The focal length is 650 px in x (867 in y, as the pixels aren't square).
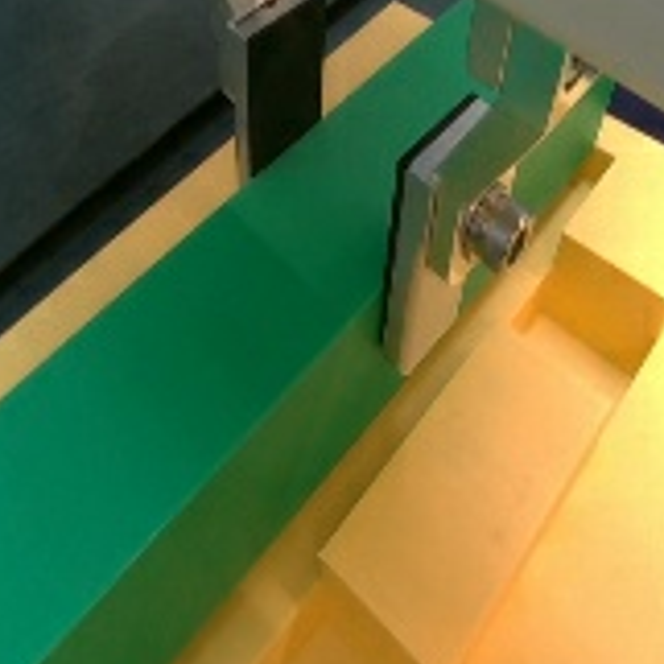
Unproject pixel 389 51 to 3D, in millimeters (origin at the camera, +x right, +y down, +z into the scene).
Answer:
(20, -75, 238)

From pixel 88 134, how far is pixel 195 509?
0.204 metres

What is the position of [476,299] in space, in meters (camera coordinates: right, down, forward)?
(0.041, -0.007, 0.188)

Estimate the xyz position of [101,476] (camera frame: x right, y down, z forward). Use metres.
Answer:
(-0.039, 0.018, 0.106)

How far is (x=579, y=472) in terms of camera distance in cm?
15.6

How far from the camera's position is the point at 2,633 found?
92 mm

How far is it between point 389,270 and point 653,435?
0.084 meters

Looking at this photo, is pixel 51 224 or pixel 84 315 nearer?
pixel 84 315

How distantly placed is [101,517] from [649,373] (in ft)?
0.466

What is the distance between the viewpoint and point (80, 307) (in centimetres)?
17.7

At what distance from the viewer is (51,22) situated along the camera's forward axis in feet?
0.878

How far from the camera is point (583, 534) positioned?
151mm

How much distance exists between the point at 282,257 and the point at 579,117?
10.0cm

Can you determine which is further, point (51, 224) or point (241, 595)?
point (51, 224)

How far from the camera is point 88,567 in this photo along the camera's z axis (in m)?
0.098

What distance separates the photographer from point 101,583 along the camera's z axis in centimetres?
9.7

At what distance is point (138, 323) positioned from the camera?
0.122 meters

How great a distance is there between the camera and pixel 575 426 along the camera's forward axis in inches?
6.10

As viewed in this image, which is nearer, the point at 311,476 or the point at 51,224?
the point at 311,476

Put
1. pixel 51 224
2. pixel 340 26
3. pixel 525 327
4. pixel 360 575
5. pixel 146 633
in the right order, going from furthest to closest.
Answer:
1. pixel 340 26
2. pixel 51 224
3. pixel 525 327
4. pixel 360 575
5. pixel 146 633

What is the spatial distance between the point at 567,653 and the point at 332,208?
8.8cm

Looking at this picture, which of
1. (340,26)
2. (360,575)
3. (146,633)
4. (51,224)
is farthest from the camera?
(340,26)

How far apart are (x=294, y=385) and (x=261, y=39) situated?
0.054m
